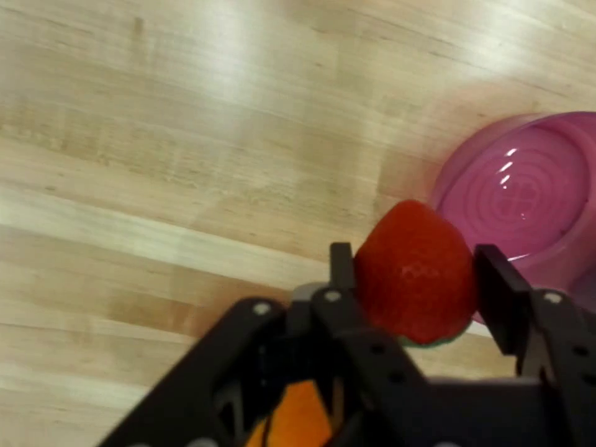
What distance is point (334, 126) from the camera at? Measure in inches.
9.4 inches
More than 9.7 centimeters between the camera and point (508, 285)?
Yes
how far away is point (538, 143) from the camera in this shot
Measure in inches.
9.2 inches
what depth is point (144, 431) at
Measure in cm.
8.1 centimeters
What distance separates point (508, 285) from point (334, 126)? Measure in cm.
13.5 centimeters
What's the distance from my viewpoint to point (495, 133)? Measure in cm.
22.2 centimeters
